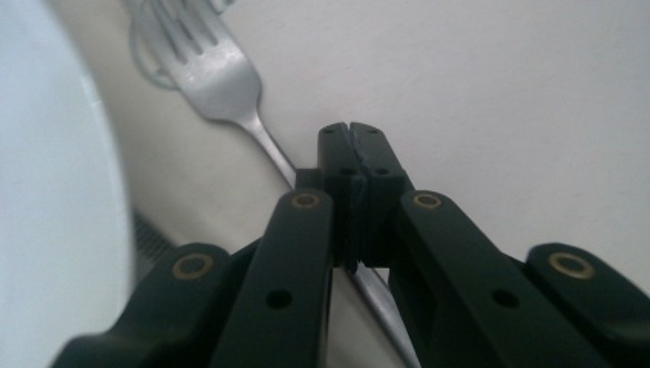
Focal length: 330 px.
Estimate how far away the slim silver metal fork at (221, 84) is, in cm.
11.0
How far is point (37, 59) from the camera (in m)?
0.075
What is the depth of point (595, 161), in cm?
13.3
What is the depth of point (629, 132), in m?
0.137
